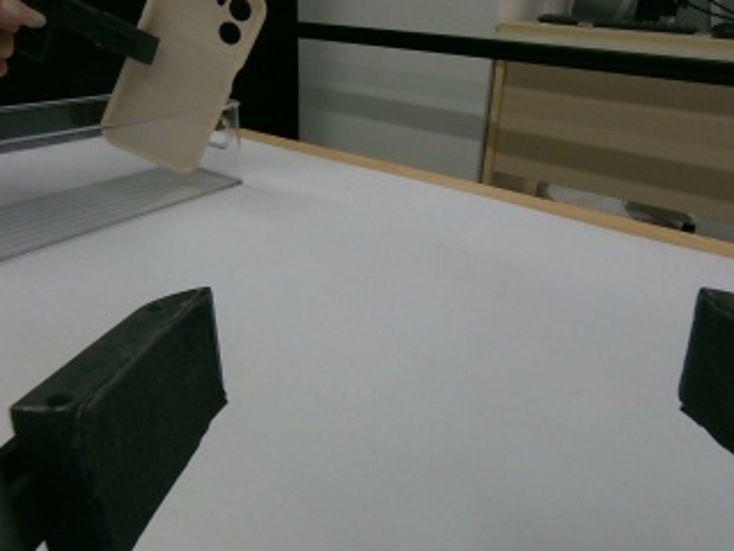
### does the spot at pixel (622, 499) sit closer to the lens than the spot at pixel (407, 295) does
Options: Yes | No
Yes

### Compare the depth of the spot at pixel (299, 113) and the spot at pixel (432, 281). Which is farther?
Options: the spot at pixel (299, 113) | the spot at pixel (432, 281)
the spot at pixel (299, 113)

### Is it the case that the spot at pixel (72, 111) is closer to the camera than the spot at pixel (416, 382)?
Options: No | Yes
No

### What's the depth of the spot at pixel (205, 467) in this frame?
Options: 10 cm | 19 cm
19 cm

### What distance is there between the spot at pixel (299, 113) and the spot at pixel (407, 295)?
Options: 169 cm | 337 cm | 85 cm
169 cm

